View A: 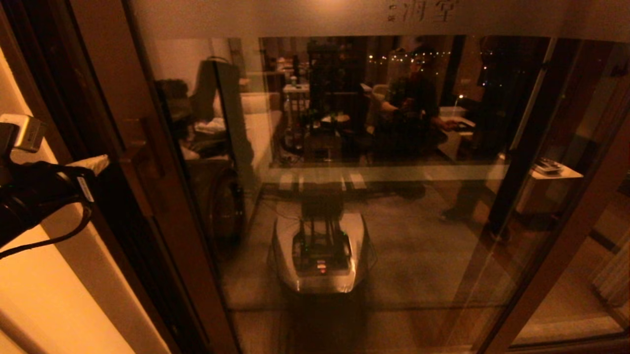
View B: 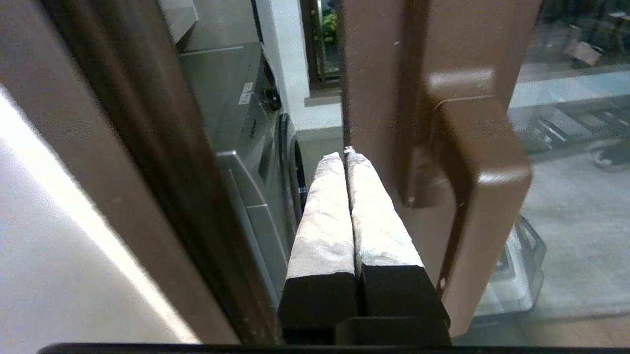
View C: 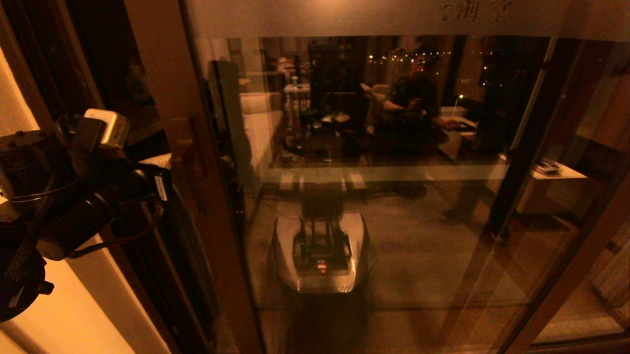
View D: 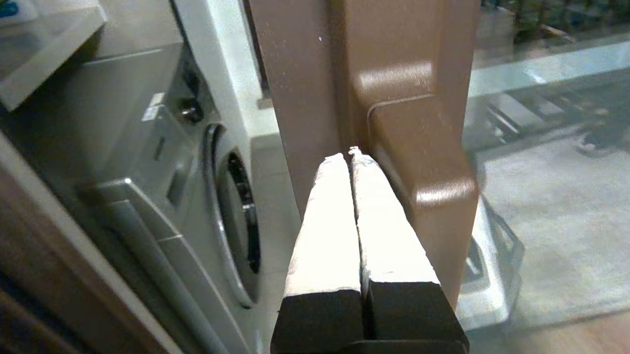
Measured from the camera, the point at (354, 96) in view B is 46.6 centimeters away.
